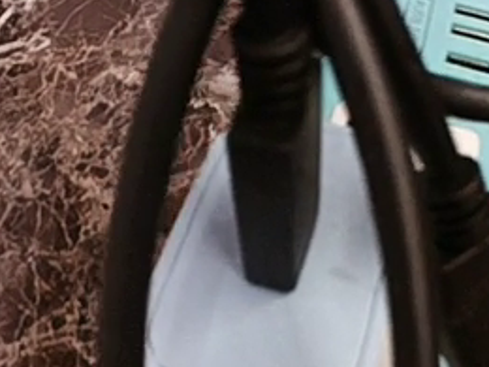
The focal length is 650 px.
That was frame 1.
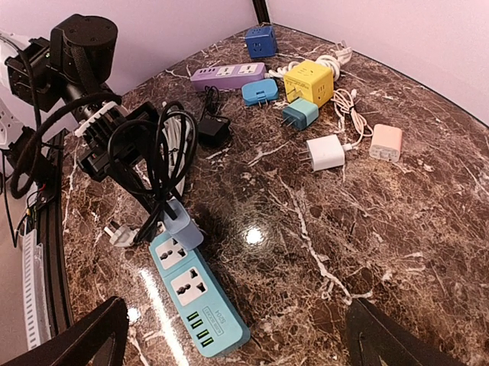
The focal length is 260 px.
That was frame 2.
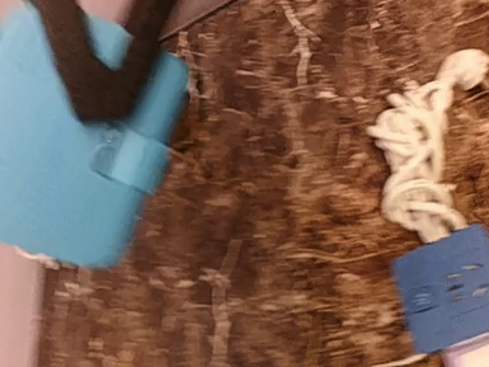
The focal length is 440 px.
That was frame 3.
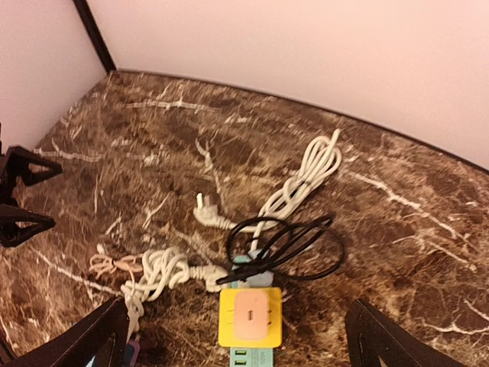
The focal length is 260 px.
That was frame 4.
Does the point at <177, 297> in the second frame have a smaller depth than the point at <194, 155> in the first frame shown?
no

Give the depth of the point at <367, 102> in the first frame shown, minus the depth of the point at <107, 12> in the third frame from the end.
-472 mm

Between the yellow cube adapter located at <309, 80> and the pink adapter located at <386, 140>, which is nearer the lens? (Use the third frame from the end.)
the pink adapter

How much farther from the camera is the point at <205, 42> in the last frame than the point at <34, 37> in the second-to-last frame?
436 mm

